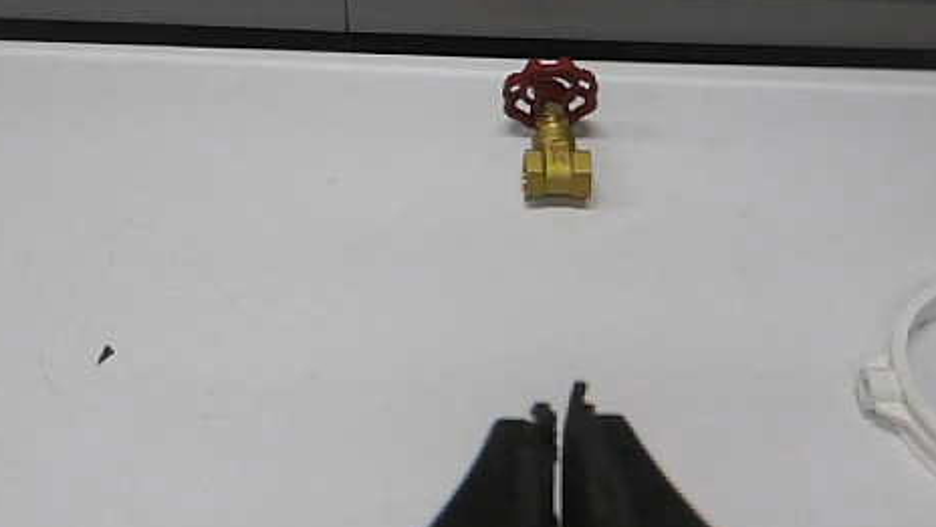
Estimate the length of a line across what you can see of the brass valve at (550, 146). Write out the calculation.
True size: about 7.4 cm
Edge pixels: (550, 61), (550, 196)
Apparent size = 196 - 61 = 135 px
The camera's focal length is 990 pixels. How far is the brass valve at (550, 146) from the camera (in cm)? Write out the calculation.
Depth = focal length * true size / apparent size = 990 * 7.4 / 135 = 54.3 cm
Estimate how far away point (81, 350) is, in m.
0.417
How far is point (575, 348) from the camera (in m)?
0.440
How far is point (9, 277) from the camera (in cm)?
44.3
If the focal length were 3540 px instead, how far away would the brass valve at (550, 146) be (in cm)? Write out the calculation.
Depth = focal length * true size / apparent size = 3540 * 7.4 / 135 = 194.0 cm
